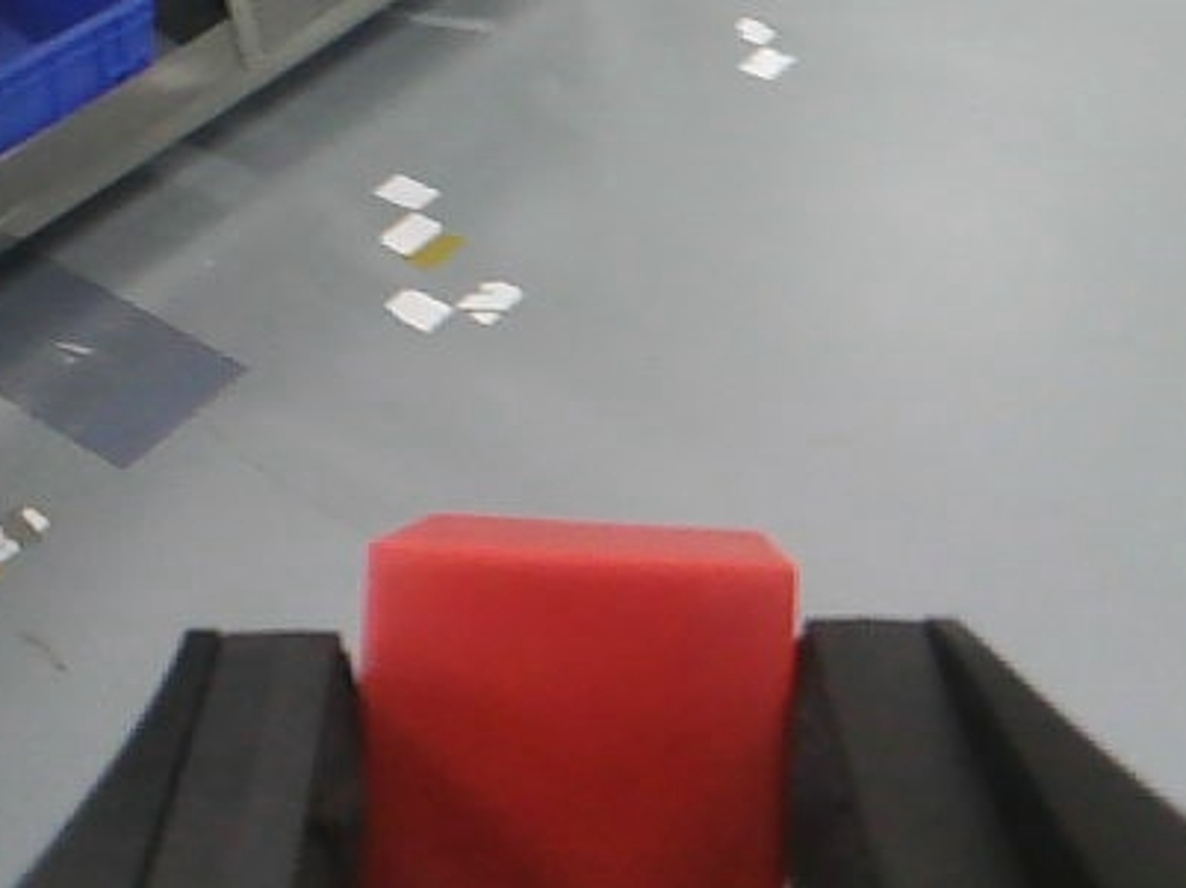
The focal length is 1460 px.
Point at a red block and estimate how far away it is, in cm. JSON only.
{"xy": [573, 685], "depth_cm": 11.3}
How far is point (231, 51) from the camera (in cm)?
192.0
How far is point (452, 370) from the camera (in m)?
1.52
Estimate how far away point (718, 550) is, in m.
0.12
